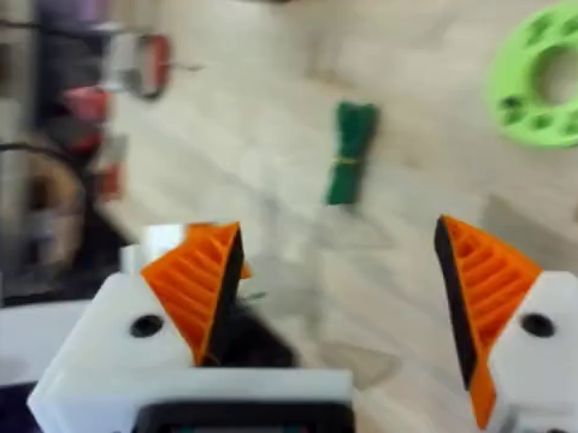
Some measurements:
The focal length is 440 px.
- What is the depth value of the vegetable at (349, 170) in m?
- ~0.410m
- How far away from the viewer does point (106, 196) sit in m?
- ~0.912m
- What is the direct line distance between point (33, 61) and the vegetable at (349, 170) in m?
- ~1.883m
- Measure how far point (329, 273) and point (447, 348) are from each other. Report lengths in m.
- ~0.144m
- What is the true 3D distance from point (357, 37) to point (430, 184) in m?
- ~0.161m
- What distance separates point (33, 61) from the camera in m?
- ~1.846m
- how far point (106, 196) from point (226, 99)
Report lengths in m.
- ~0.447m
